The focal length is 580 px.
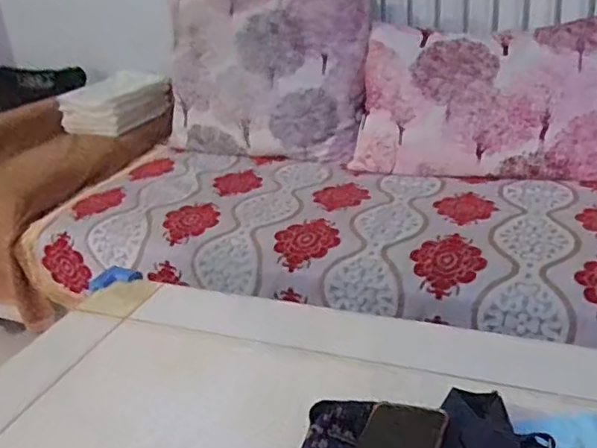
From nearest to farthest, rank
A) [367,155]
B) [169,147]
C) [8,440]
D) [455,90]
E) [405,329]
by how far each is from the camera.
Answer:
[8,440] → [405,329] → [455,90] → [367,155] → [169,147]

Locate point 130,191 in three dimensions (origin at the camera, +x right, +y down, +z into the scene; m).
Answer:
(-0.392, -0.076, 1.366)

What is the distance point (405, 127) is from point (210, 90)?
0.534m

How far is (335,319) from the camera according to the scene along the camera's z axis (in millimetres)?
1018

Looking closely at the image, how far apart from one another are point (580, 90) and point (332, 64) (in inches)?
23.13

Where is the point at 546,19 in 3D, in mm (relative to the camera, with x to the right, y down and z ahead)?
(690, -568, 1556)

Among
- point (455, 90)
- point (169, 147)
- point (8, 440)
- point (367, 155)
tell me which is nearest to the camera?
point (8, 440)

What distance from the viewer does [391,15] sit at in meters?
1.657

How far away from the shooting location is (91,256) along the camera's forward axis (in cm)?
124.6

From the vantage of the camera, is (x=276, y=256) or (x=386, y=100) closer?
(x=276, y=256)

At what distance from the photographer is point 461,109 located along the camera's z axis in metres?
1.308

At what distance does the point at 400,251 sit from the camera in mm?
1093

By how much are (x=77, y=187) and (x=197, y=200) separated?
32.4 cm

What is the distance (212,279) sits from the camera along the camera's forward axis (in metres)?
1.164

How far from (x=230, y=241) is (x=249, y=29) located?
1.966ft

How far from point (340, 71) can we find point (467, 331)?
76.7 centimetres

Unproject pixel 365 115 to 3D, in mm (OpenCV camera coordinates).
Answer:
(173, -278, 1468)

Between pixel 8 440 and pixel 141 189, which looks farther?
pixel 141 189

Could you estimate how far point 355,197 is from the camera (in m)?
1.296

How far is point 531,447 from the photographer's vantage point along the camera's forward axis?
1.679 ft

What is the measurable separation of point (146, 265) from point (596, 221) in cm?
90.9

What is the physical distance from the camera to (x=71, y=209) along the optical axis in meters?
1.333
